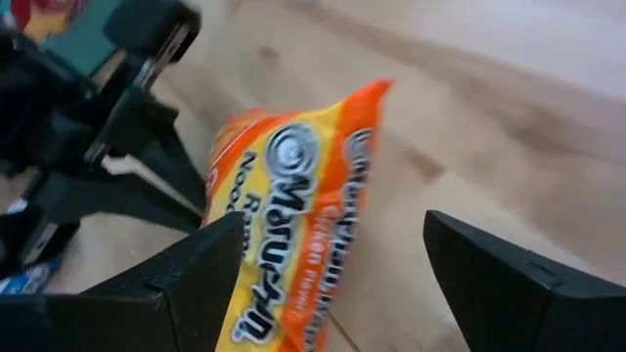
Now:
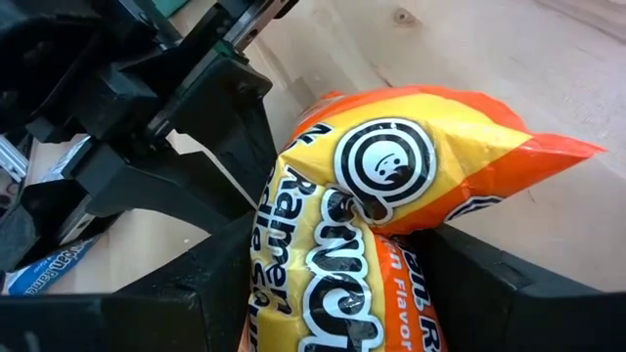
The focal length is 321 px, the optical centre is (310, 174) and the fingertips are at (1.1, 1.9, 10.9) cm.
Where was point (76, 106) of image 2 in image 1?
[30, 144]
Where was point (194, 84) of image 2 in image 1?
[114, 117]
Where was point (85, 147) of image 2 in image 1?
[37, 176]
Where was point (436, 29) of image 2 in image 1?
[291, 59]
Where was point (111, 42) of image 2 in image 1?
[49, 95]
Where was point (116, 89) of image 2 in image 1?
[59, 126]
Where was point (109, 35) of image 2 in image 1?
[45, 92]
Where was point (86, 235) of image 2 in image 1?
[44, 256]
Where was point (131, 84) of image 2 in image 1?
[69, 122]
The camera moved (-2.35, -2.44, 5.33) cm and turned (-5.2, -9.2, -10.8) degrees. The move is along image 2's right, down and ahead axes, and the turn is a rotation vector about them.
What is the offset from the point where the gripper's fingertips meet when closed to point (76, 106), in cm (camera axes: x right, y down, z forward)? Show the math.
Match in image 1: (30, 144)
Lens distortion: too large to triangulate
Estimated depth ≈ 10.5 cm
Right of the camera = (x - centre x) · depth / focal length = (76 - 310) · 10.5 / 321 = -7.7 cm
Down from the camera = (y - centre y) · depth / focal length = (106 - 174) · 10.5 / 321 = -2.2 cm
Offset = (right, down, depth) - fingertips = (-7.7, -2.2, 10.5) - (1.1, 1.9, 10.9) = (-8.8, -4.1, -0.4) cm
Between the fingers? no
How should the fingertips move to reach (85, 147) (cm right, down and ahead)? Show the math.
Match in image 1: (37, 176)
Lens distortion: small
Without the rotation = (37, 176) rotated by (5.2, 9.2, 10.8) degrees = (120, 107)
Shift in y = 107 - 147 = -40 px
Pixels from centre = 107 - 174 = -67 px
Depth = (focal length · move down - pixels from centre · move ahead) / shift = (321 · (-2.44) - (-67) · 5.33) / (-40) = (-783.24 - (-357.11)) / (-40) = -426.13 / (-40) = 10.7 cm
Right of the camera = (x - centre x) · depth / focal length = (85 - 310) · 10.7 / 321 = -7.5 cm
Down from the camera = (y - centre y) · depth / focal length = (147 - 174) · 10.7 / 321 = -0.9 cm
Offset = (right, down, depth) - fingertips = (-7.5, -0.9, 10.7) - (1.1, 1.9, 10.9) = (-8.6, -2.8, -0.2) cm
Between the fingers? no
